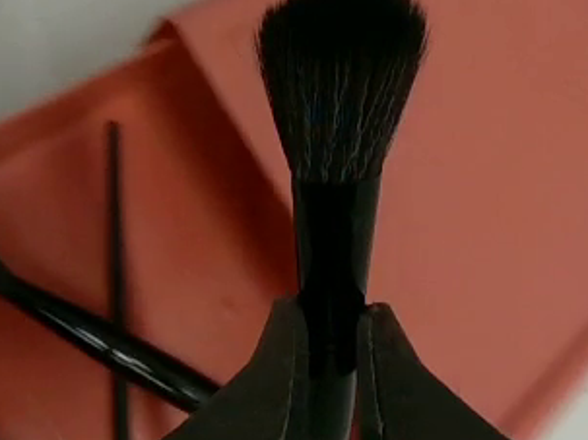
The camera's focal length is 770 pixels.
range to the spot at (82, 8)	0.365m
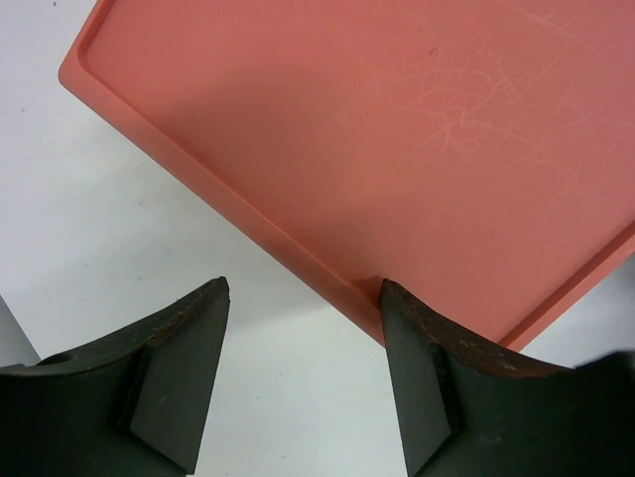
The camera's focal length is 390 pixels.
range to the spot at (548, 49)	0.138m
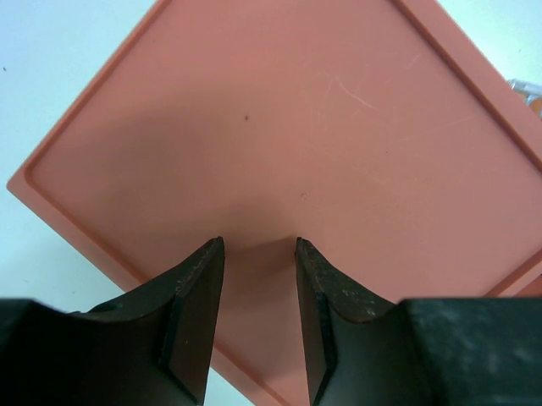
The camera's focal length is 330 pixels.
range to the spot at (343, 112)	0.137m
